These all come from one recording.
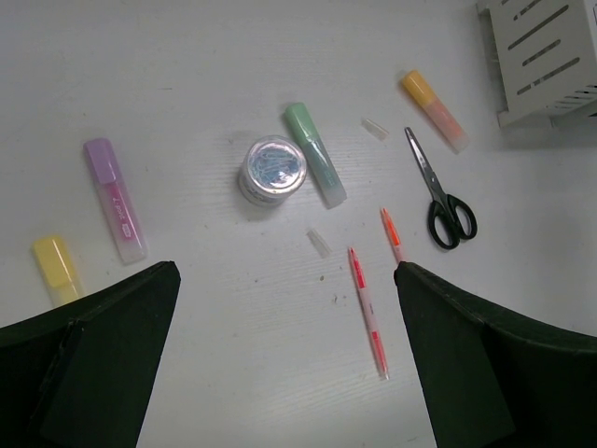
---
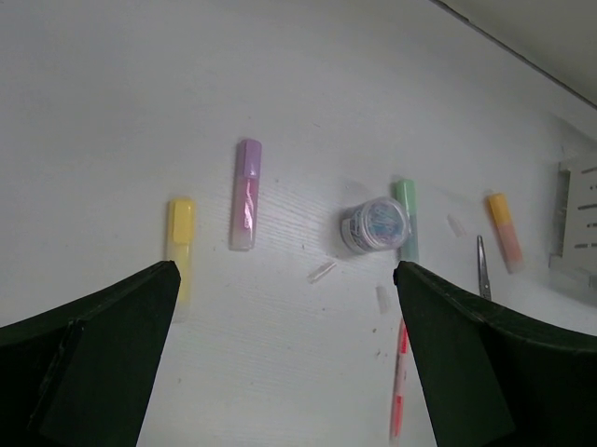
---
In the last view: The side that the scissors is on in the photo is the right.
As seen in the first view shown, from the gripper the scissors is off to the right.
